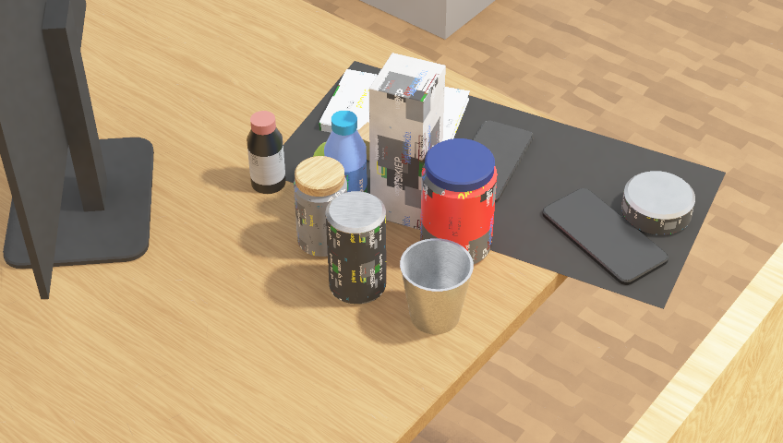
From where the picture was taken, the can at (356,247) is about one hundred forty centimetres away.
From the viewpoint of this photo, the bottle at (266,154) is one hundred fifty-six centimetres away.
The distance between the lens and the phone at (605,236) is one hundred fifty-four centimetres.
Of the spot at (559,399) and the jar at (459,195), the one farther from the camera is the spot at (559,399).
